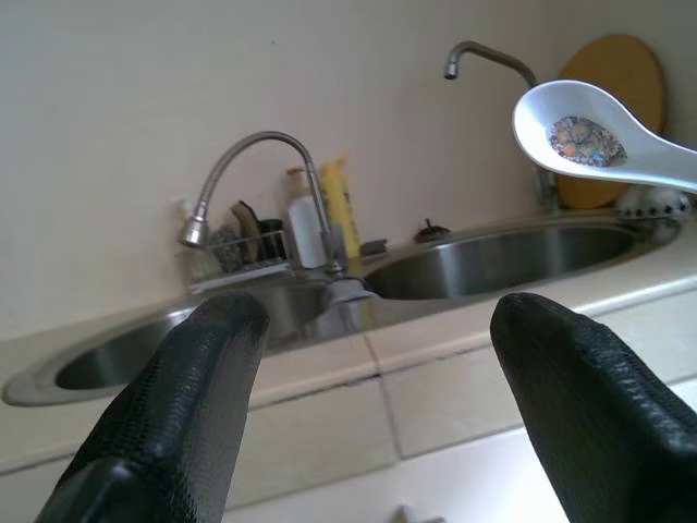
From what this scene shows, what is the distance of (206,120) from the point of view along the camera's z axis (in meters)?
0.839

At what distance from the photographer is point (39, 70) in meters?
0.816

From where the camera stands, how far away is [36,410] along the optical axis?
0.412 meters

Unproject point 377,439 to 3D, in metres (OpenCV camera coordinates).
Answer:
(0.019, 0.136, 0.332)

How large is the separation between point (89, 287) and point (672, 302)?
911mm

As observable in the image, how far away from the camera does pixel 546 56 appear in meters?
0.877

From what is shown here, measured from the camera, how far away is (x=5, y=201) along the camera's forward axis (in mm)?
825

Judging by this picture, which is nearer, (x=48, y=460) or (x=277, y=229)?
(x=48, y=460)

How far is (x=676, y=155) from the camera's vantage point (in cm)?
19.2

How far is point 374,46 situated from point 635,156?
2.452 ft

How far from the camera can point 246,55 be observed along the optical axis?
833 mm

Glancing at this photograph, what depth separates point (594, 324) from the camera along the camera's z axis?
7.6cm

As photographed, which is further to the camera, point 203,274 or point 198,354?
point 203,274

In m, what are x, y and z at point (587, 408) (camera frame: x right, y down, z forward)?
(0.035, 0.022, 0.066)

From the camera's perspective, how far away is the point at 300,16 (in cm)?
83.2

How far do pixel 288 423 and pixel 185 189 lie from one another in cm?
64.3

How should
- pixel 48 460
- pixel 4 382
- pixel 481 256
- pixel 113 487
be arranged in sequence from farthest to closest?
pixel 481 256, pixel 4 382, pixel 48 460, pixel 113 487

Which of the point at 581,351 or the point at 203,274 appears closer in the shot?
the point at 581,351

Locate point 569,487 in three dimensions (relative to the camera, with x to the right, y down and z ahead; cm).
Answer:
(3.6, 3.8, 7.3)

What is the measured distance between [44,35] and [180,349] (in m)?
1.013

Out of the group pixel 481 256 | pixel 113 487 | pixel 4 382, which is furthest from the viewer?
pixel 481 256

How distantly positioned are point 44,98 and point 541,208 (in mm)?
960

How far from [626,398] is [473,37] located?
0.939m
